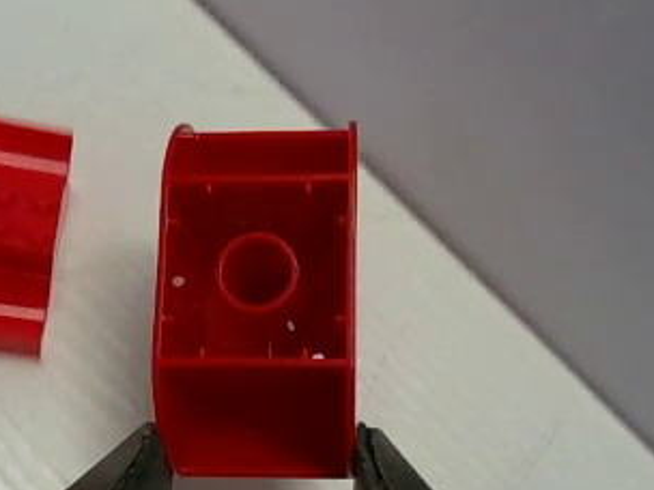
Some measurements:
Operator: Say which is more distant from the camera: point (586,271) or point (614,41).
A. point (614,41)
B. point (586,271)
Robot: B. point (586,271)
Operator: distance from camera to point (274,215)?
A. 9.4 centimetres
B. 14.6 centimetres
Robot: B. 14.6 centimetres
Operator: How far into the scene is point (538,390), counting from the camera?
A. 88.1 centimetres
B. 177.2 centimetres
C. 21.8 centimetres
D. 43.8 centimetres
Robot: C. 21.8 centimetres
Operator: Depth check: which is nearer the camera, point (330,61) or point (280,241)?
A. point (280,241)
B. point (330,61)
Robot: A. point (280,241)
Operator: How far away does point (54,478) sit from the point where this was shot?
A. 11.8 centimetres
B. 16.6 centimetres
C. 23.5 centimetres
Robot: B. 16.6 centimetres
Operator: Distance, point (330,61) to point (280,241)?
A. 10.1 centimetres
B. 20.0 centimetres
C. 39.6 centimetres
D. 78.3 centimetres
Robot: A. 10.1 centimetres
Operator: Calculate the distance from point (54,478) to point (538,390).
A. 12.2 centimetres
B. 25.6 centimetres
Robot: A. 12.2 centimetres
